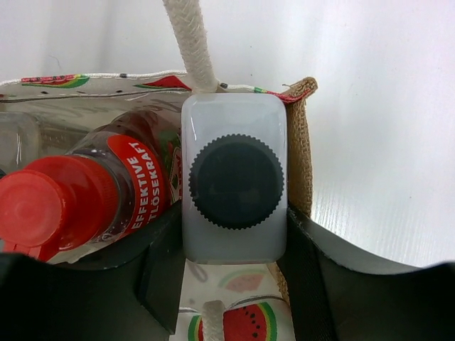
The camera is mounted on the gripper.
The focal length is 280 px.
**Question:** Measure longest side of the white bottle seen at (234, 136). (Unit: metres) Just the number.
**Answer:** 0.070

**Question:** Find the true width of the white bottle seen at (234, 136). (Unit: metres) Just the number.
**Answer:** 0.041

**Question:** For my depth test, please say which of the white bottle seen at (234, 136) and the red bottle seen at (92, 195) is the farther object.
**Answer:** white bottle

